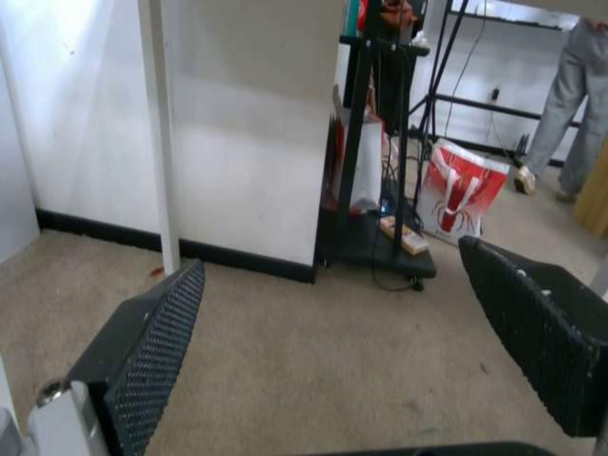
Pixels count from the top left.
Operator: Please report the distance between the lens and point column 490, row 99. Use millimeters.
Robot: The depth is 2692 mm.
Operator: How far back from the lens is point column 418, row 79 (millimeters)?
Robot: The camera is 2656 mm from point column 418, row 79.
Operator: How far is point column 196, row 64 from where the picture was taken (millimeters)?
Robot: That's 788 mm.
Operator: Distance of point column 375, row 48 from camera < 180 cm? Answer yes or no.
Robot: Yes
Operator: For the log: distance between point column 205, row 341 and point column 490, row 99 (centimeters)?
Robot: Looks like 289.0 cm.
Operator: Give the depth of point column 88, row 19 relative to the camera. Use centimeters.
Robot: Roughly 76.5 cm.
